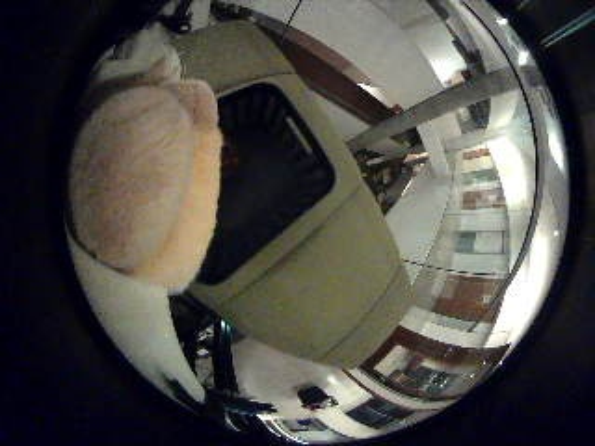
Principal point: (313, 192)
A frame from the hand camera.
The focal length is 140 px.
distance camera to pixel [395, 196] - 4.756m
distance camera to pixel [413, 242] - 2.378m
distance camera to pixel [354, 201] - 0.540m
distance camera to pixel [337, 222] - 0.493m
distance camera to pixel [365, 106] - 4.343m
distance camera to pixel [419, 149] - 5.108m
